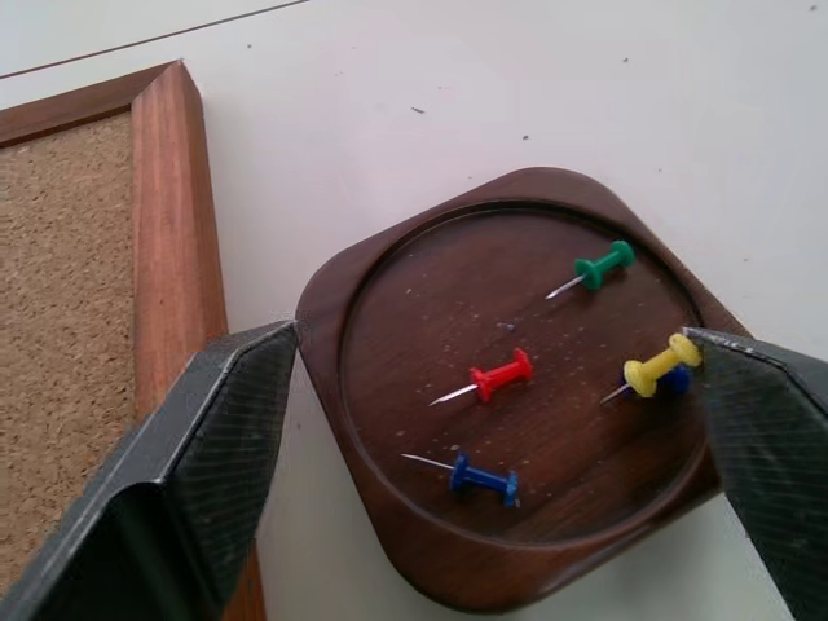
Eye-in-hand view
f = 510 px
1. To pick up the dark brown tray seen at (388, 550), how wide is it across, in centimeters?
9.9
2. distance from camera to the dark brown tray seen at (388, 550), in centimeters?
10.2
